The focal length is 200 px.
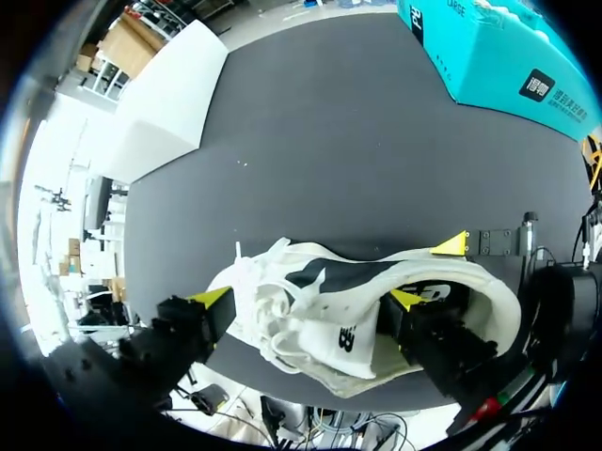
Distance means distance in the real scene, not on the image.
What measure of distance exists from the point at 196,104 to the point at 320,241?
32.9 cm

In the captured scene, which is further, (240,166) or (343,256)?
(240,166)

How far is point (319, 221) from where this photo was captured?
21.3cm

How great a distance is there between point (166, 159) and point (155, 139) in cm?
8.7

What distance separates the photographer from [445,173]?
0.170 m

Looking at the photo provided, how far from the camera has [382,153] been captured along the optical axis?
197mm

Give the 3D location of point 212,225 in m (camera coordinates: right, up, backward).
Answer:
(-0.136, -0.005, -0.268)

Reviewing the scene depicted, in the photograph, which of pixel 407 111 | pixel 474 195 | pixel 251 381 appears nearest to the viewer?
pixel 474 195

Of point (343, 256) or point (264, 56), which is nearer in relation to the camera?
point (343, 256)

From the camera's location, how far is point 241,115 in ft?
0.903

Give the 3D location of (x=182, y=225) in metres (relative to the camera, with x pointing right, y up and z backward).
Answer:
(-0.210, -0.006, -0.294)

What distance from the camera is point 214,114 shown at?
302mm

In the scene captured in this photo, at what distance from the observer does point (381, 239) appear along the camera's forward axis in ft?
0.620

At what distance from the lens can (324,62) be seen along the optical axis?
0.236m

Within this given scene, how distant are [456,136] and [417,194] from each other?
95 millimetres

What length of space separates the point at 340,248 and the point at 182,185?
29.3 cm

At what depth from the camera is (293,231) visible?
0.730ft

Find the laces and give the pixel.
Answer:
[273, 311]
